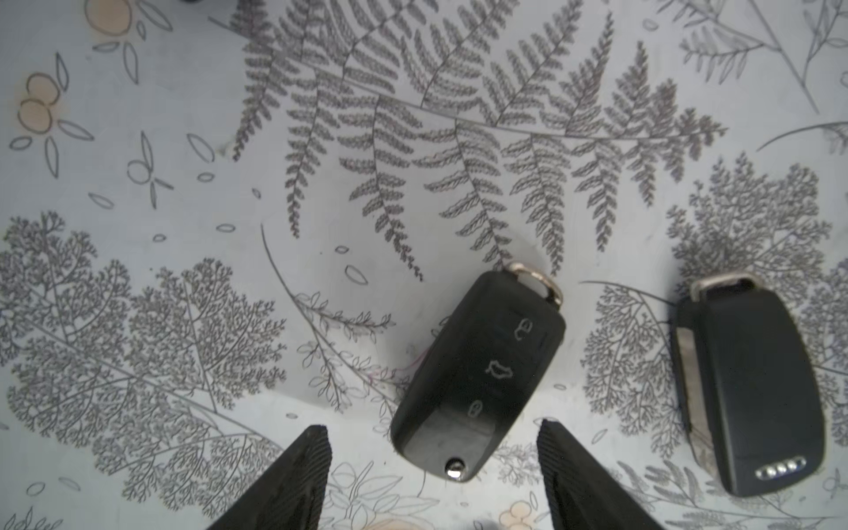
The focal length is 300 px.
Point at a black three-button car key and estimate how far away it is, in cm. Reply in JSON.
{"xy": [478, 372], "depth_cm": 8.7}
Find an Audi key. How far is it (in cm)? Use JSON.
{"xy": [751, 385], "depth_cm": 9.0}
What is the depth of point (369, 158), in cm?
9.4
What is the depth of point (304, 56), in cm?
8.9
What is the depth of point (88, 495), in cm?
10.9
